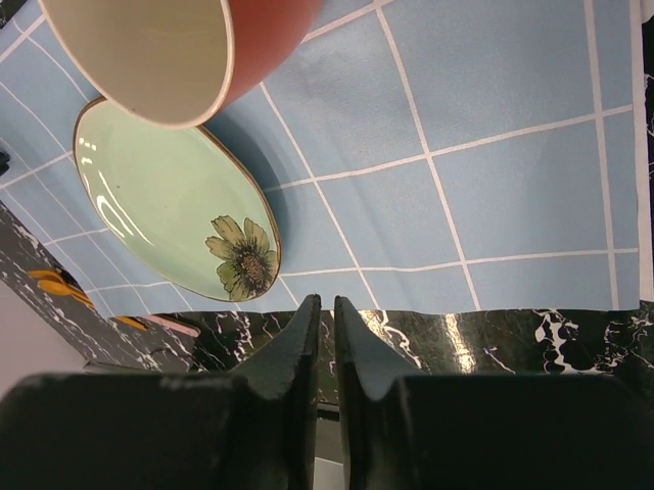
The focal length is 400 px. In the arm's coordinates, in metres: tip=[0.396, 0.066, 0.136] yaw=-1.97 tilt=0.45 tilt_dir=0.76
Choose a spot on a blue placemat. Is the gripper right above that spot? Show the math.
Blue placemat: pixel (436, 148)
Spot straight below the gripper: (412, 158)
Error right in the image ~ 0.013 m
Error up in the image ~ 0.009 m
Image right, in the arm's axes = (cos(yaw), sin(yaw)) = (cos(-1.97), sin(-1.97)) = (-0.389, -0.921)
Image up, in the arm's axes = (-sin(yaw), cos(yaw)) = (0.921, -0.389)
Move = error right * image right + error up * image up = 0.013 * (-0.389, -0.921) + 0.009 * (0.921, -0.389) = (0.003, -0.015) m
Target = tip + move = (0.396, 0.066) + (0.003, -0.015) = (0.399, 0.051) m
Distance to move = sqrt(0.003**2 + (-0.015)**2) = 0.015 m
Lined up (within 0.02 m)? 0.015 < 0.02, so yes
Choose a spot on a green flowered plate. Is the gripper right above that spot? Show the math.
Green flowered plate: pixel (169, 189)
Spot straight below the gripper: (412, 158)
Error right in the image ~ -0.198 m
Error up in the image ~ -0.064 m
Image right, in the arm's axes = (cos(yaw), sin(yaw)) = (cos(-1.97), sin(-1.97)) = (-0.389, -0.921)
Image up, in the arm's axes = (-sin(yaw), cos(yaw)) = (0.921, -0.389)
Move = error right * image right + error up * image up = -0.198 * (-0.389, -0.921) + (-0.064) * (0.921, -0.389) = (0.018, 0.207) m
Target = tip + move = (0.396, 0.066) + (0.018, 0.207) = (0.414, 0.273) m
Distance to move = sqrt(0.018**2 + 0.207**2) = 0.208 m
Lined up (within 0.02 m)? 0.208 >= 0.02, so no
